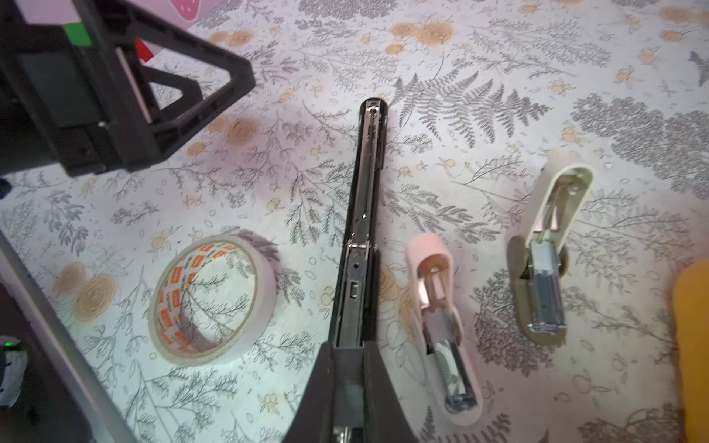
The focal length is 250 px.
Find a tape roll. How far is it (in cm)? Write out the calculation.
Position in the image: (212, 303)
Opposite edges: (166, 268), (256, 340)
Size in pixels = sqrt((256 - 166)**2 + (340 - 268)**2) = 115 px
True size ~ 9.3 cm
Depth = focal length * true size / size in pixels = 250 * 9.3 / 115 = 20.2 cm
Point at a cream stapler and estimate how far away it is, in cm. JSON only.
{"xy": [537, 256], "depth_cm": 16.4}
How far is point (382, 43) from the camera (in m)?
0.321
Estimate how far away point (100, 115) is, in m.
0.108
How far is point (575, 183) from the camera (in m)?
0.143
